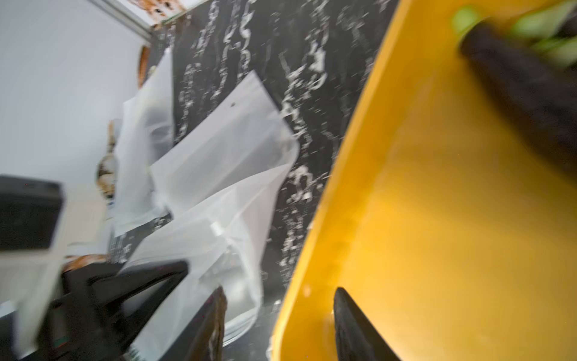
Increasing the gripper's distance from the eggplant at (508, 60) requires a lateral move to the left.
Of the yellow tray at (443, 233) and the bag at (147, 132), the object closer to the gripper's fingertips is the yellow tray.
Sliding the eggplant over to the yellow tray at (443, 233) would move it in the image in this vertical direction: down.
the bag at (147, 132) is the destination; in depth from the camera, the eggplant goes farther
